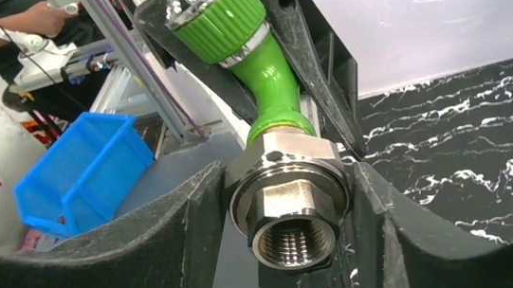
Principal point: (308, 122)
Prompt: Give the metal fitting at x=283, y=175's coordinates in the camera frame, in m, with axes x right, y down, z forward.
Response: (-0.007, 0.016, 0.120)

